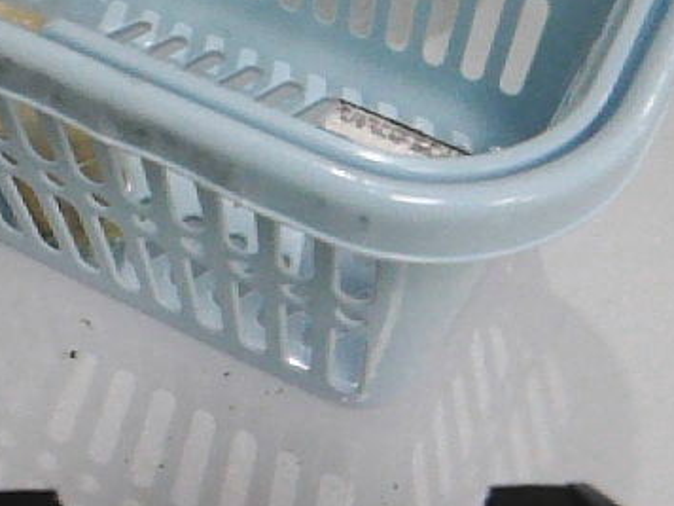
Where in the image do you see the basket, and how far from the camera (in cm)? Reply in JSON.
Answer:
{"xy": [447, 194], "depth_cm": 20.6}

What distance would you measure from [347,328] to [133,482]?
11.6 cm

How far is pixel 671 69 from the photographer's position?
233 millimetres

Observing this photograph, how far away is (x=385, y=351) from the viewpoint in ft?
1.04

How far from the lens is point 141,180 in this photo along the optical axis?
302 mm

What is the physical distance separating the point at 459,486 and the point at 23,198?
0.667 ft

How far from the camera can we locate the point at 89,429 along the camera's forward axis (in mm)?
366

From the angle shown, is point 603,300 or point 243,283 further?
point 603,300

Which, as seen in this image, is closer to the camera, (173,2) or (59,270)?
(59,270)

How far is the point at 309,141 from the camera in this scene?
0.21 metres

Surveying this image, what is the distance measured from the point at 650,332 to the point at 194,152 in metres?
0.26

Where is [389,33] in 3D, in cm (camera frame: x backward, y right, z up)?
(-44.8, 2.4, 10.2)

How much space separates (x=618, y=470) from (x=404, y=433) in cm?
8.4

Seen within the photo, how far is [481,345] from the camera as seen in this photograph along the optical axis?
1.311 feet

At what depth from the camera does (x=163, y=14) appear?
0.49 m

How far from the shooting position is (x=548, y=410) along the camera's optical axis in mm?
386

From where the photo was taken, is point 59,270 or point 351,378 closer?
point 351,378

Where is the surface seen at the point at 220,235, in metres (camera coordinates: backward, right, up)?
(-0.288, -0.036, 0.005)
